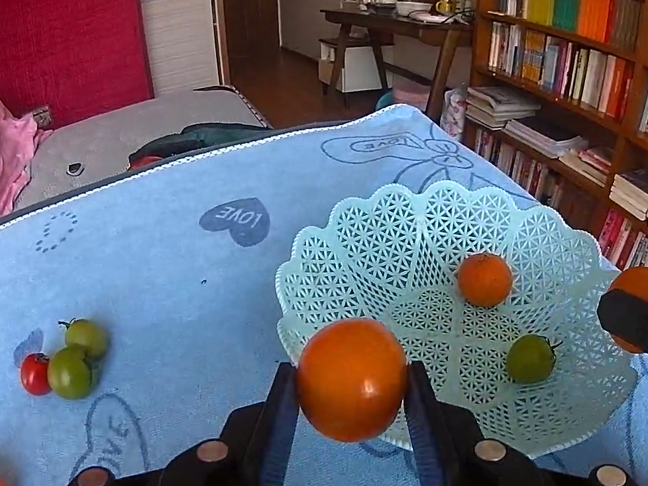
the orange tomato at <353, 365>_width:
3.1 cm.
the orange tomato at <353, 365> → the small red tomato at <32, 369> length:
23.3 cm.
